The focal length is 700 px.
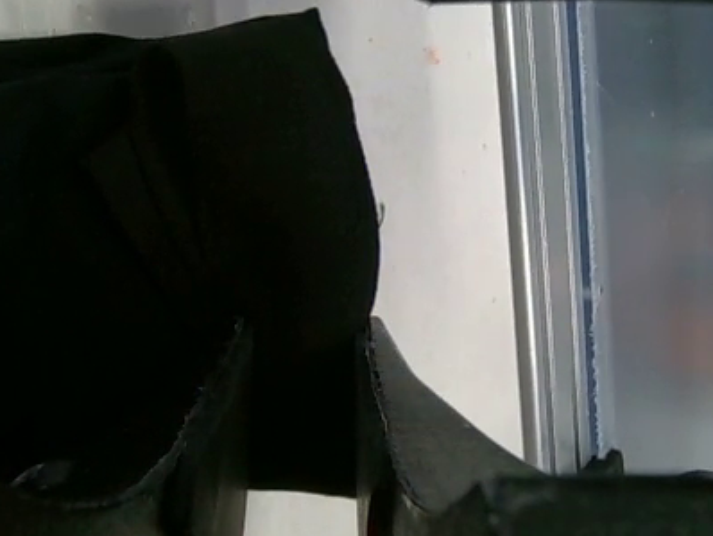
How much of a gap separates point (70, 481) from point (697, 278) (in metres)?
0.540

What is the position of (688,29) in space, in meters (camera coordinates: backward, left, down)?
(-0.485, -0.237, -0.170)

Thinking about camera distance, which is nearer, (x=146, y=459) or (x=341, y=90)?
(x=146, y=459)

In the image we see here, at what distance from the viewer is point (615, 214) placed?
366 mm

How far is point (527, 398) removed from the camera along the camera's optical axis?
300mm

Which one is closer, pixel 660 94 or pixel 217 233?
pixel 217 233

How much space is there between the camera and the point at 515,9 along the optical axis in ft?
0.865

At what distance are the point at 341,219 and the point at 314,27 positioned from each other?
0.128 feet

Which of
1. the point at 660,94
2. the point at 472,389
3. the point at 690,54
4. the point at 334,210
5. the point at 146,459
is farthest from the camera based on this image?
the point at 690,54

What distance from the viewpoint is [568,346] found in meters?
0.326

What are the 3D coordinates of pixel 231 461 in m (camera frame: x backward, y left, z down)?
(-0.107, 0.019, 0.029)

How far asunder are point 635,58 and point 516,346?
20.0 centimetres

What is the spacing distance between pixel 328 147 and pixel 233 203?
0.87 inches

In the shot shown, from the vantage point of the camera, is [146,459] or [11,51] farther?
[11,51]

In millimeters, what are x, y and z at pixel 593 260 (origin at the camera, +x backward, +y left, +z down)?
(-342, -116, -4)

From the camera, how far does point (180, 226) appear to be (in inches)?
4.95

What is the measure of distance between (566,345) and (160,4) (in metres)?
0.248

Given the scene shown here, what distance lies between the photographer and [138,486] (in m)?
0.068

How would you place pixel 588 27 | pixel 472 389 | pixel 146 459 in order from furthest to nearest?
pixel 588 27
pixel 472 389
pixel 146 459

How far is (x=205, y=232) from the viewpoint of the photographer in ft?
0.422

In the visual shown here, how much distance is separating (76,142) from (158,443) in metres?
0.057

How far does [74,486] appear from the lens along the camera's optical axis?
6.7cm

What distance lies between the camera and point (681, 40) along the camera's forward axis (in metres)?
0.468
